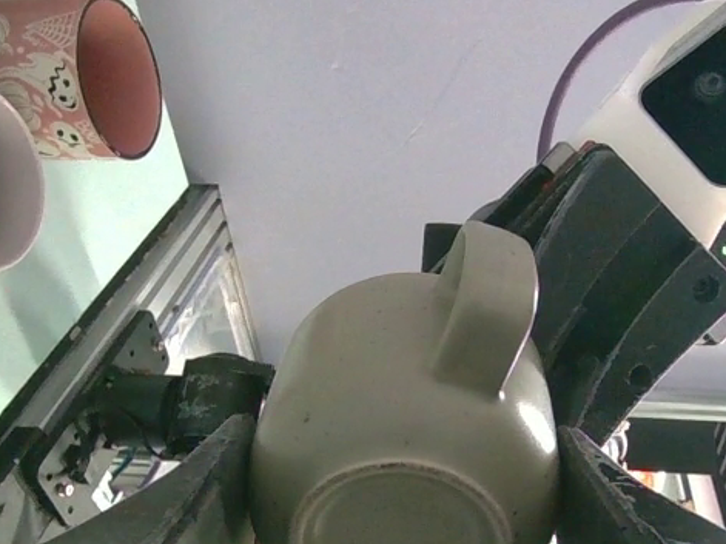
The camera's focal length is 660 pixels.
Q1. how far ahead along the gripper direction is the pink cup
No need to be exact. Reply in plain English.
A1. About 25cm along the axis.

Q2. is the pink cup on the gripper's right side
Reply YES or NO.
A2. NO

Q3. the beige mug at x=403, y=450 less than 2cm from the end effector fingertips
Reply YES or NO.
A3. NO

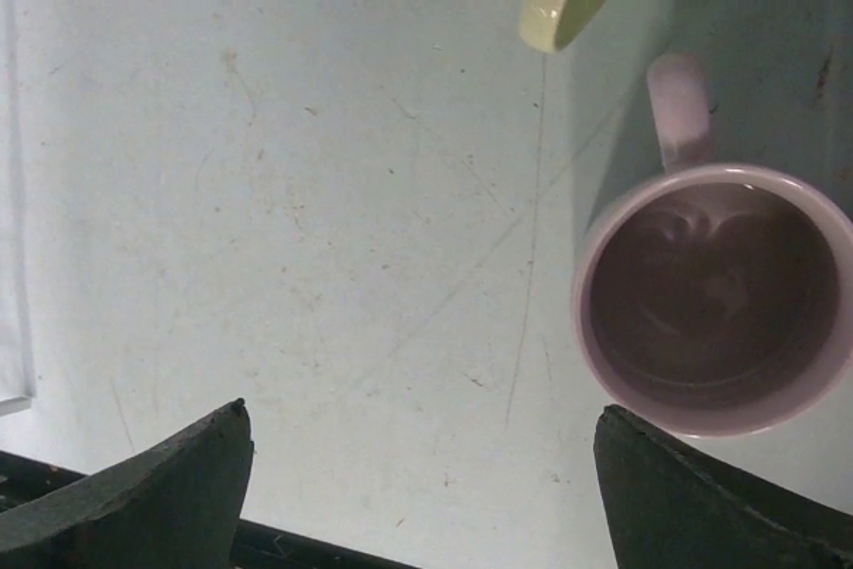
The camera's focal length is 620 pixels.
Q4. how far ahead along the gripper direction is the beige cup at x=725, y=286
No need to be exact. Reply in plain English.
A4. About 11cm along the axis.

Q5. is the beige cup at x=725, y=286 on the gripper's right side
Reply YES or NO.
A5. YES

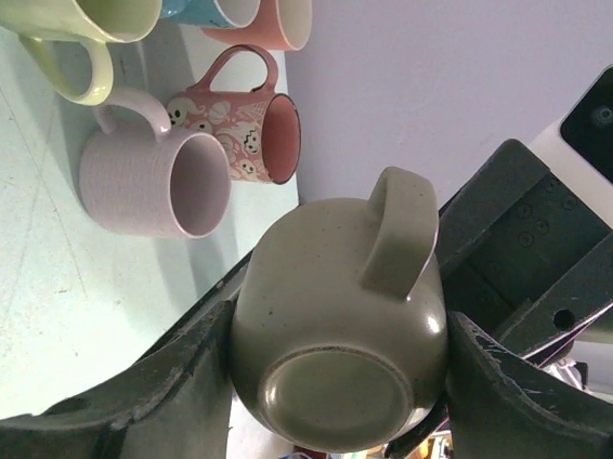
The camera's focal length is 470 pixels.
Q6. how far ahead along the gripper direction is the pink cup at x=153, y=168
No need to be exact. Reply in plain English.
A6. About 20cm along the axis.

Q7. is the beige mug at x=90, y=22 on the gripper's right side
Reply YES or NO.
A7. NO

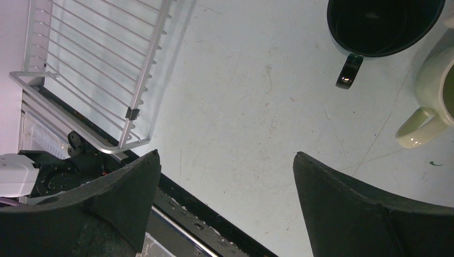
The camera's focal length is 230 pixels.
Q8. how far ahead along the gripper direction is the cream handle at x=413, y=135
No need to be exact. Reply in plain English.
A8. About 5cm along the axis.

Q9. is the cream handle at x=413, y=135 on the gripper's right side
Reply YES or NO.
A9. YES

